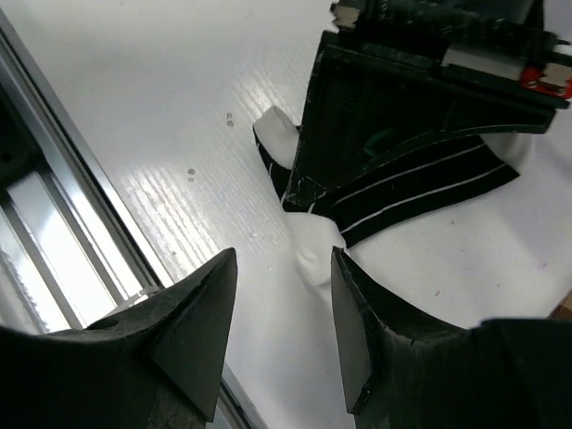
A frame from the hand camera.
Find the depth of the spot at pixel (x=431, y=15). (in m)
0.131 meters
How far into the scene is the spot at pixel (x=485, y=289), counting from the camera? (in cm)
20.9 centimeters
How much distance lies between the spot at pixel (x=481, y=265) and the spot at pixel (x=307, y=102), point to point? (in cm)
14.0 centimeters
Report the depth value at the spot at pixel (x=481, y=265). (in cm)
21.1 centimeters
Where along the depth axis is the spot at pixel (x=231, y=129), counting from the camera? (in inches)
9.1 inches
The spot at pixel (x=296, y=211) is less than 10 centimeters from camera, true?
no
